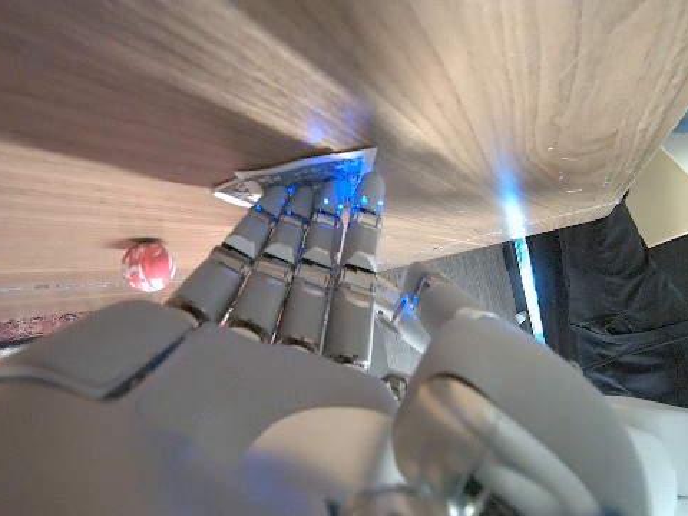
point x=445, y=98 camera depth (inches) = 5
depth reading for point x=297, y=293 (inches) = 4
distance camera to point x=202, y=49 (inches) = 3
range to point x=192, y=26 (inches) = 3
